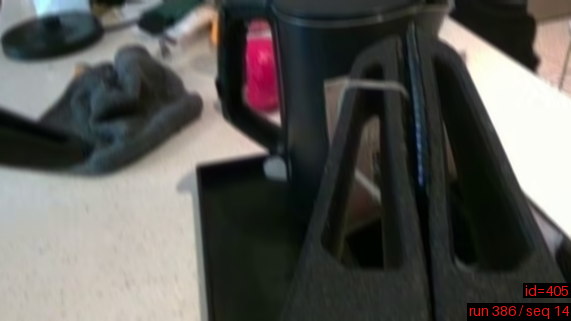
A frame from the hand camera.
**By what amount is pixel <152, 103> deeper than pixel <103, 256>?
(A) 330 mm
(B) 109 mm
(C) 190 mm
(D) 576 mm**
C

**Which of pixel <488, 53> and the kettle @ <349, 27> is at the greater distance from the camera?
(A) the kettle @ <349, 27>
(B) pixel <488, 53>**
B

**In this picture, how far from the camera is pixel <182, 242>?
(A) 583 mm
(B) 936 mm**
A

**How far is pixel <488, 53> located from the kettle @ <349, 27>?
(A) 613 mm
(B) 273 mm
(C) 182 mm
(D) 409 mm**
D

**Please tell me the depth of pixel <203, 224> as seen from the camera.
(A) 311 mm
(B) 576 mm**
B

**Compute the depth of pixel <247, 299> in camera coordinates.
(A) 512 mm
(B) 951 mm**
A

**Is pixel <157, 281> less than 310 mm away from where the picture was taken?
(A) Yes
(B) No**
B

